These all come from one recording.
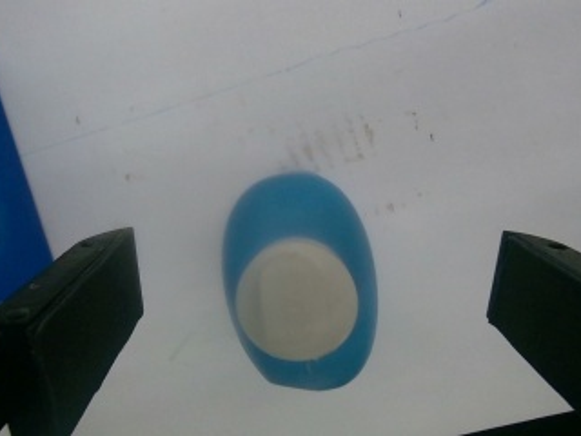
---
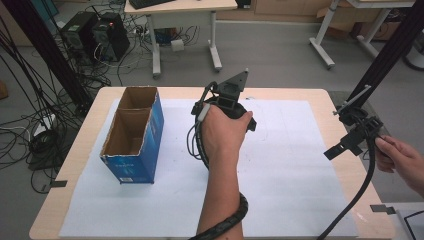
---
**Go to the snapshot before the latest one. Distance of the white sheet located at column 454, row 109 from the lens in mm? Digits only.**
281

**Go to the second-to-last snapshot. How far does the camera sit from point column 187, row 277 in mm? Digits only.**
291

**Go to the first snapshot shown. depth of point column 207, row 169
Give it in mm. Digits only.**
283

